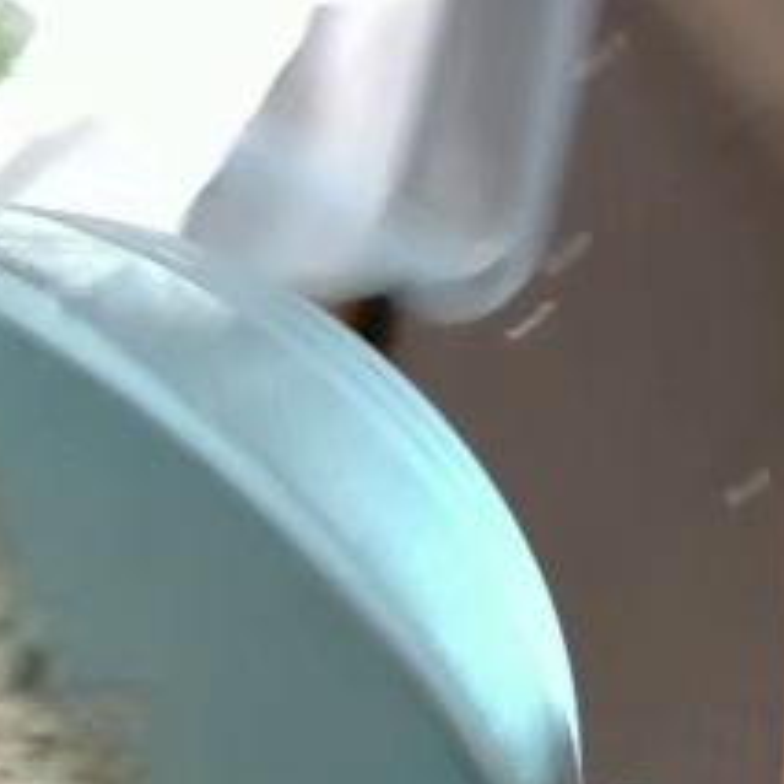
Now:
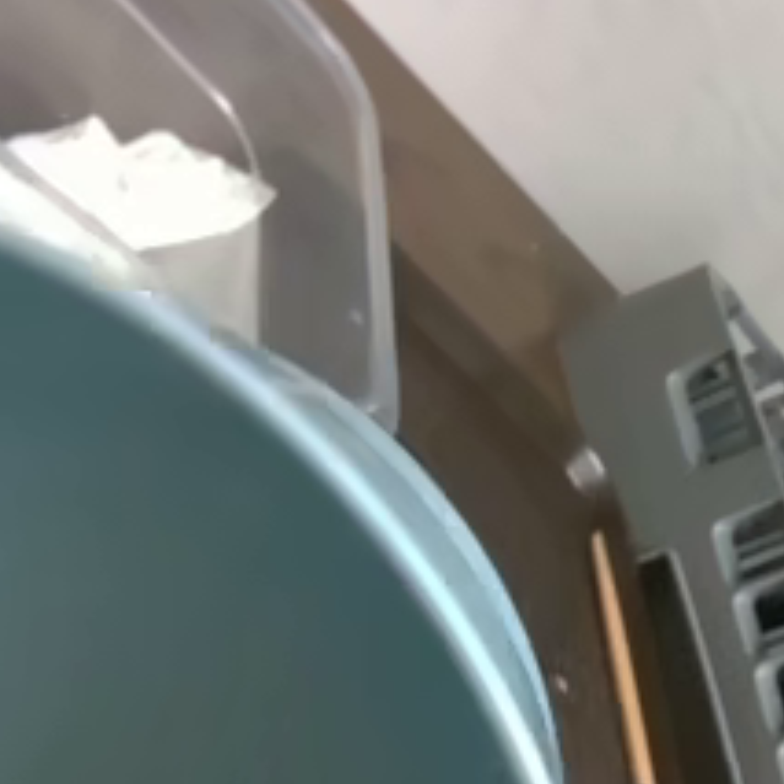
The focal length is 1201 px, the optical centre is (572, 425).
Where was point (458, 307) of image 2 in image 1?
[730, 48]
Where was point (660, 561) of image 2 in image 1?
out of view
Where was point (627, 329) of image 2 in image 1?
out of view
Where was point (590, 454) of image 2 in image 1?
out of view
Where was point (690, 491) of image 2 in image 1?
out of view
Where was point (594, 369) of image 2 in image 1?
out of view
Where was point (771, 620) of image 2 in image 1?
out of view
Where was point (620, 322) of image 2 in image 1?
out of view
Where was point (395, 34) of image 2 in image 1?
out of view
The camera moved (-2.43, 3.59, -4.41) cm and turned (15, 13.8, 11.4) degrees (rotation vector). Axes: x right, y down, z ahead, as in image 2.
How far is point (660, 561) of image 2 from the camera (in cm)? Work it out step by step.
In image 1: out of view, so can't triangulate
Depth by eye ≈ 63.0 cm
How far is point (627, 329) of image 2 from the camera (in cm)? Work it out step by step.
In image 1: out of view, so can't triangulate
Depth by eye ≈ 69.8 cm
